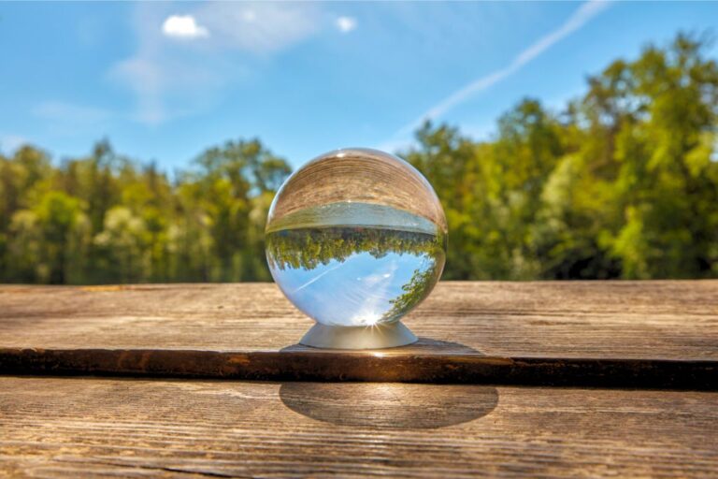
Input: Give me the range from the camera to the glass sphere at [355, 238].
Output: 29.8 cm
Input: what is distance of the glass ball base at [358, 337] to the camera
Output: 29.8 cm
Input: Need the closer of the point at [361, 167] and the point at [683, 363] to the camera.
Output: The point at [683, 363]
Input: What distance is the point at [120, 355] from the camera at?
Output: 28.9 cm
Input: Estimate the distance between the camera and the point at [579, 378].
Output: 26.7 cm
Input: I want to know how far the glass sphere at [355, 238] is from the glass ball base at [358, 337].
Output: 4.3 cm
